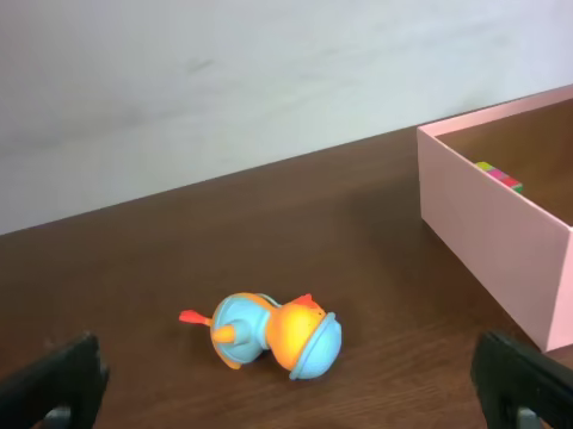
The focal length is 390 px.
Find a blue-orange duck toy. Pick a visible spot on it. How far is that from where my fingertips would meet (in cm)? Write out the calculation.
Where the fingertips would meet: at (289, 352), depth ≈ 9.5 cm
Blue-orange duck toy: at (258, 325), depth ≈ 27.6 cm
Forward = object depth - fingertip depth = 27.6 - 9.5 = 18.1 cm
Right of the fingertips ≈ -2.4 cm
Down from the fingertips ≈ 4.5 cm
Distance = sqrt(forward^2 + right^2 + down^2) = sqrt(18.1^2 + (-2.4)^2 + 4.5^2) = 18.8 cm
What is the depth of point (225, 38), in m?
0.536
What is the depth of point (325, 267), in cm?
38.0
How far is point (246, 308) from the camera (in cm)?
28.2
